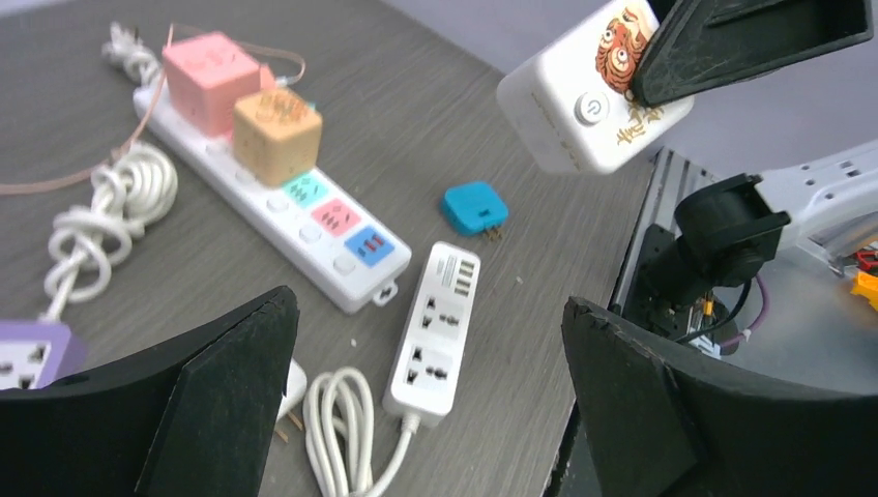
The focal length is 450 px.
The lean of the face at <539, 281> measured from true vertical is 90 degrees.
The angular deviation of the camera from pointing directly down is 40 degrees.
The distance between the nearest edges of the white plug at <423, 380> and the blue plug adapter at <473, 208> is 0.049m.
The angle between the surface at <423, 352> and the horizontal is 1 degree.
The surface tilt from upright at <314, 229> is 87 degrees.
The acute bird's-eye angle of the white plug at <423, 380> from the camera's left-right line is 77 degrees.
